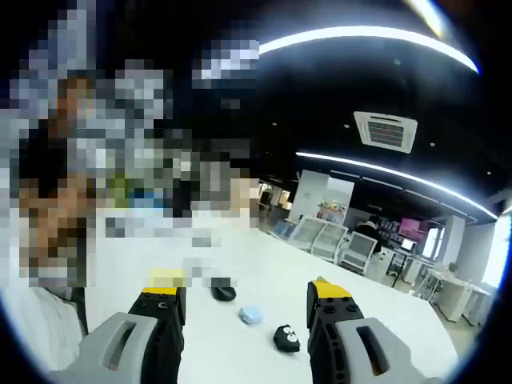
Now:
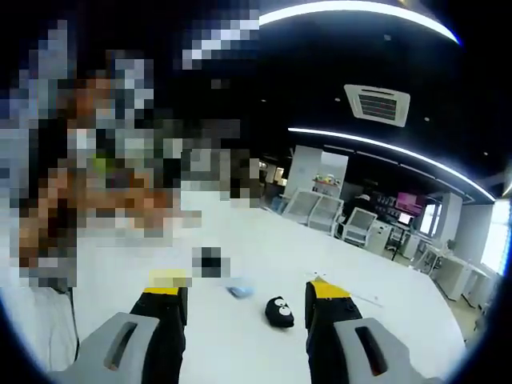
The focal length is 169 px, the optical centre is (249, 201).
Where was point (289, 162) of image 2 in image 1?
[294, 186]
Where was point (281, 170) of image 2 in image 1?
[286, 193]
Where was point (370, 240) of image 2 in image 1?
[371, 266]
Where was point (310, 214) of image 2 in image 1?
[314, 240]
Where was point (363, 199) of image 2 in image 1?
[368, 226]
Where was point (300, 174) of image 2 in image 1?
[305, 199]
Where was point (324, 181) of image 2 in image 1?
[329, 207]
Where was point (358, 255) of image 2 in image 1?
[358, 281]
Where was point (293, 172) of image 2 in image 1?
[298, 196]
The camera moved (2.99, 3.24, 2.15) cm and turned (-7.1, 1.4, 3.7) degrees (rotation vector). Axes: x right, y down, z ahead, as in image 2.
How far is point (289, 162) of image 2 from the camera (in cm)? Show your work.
In image 1: (294, 186)
Lens distortion: small
With the camera's turn undone = (294, 186) rotated by (7.1, -1.4, -3.7) degrees = (289, 162)
Shift in x = 289 − 289 = 0 px, too small to triangulate
Depth ≈ 561.5 cm
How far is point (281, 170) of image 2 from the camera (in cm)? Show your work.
In image 1: (286, 193)
Lens distortion: small
With the camera's turn undone = (286, 193) rotated by (7.1, -1.4, -3.7) degrees = (281, 170)
Shift in x = 281 − 281 = 0 px, too small to triangulate
Depth ≈ 572.1 cm
